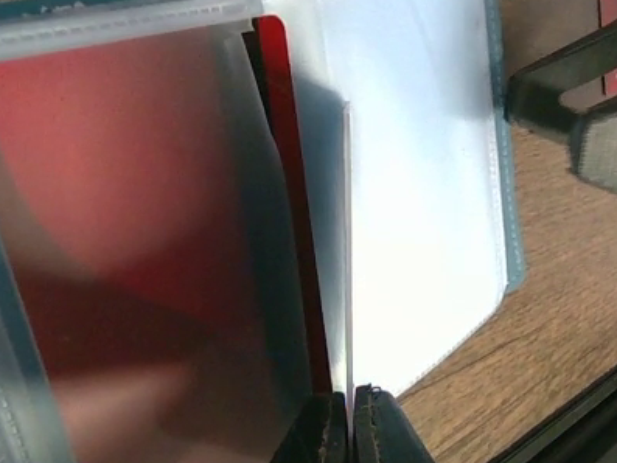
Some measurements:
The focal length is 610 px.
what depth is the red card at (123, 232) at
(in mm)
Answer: ~85 mm
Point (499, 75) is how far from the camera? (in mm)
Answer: ~162 mm
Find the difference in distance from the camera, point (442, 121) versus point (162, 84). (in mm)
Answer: ~59 mm
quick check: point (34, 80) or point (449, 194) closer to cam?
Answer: Point (34, 80)
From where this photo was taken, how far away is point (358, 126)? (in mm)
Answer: ~125 mm
